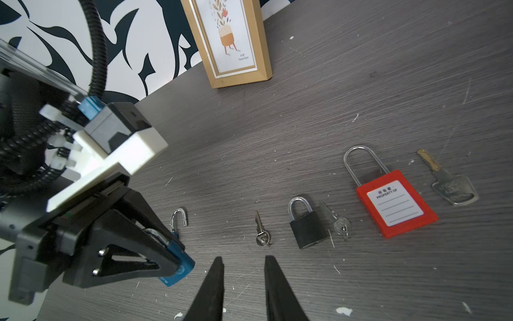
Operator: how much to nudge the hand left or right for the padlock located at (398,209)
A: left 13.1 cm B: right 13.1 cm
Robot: B
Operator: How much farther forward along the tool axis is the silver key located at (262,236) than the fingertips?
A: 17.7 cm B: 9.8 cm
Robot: B
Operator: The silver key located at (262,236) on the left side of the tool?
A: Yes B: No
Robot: B
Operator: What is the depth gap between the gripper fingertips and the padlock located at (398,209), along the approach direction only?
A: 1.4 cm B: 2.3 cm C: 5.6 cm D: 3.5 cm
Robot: C
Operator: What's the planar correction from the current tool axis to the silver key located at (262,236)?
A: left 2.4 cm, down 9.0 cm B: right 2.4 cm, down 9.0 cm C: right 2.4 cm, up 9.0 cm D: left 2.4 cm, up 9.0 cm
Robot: B
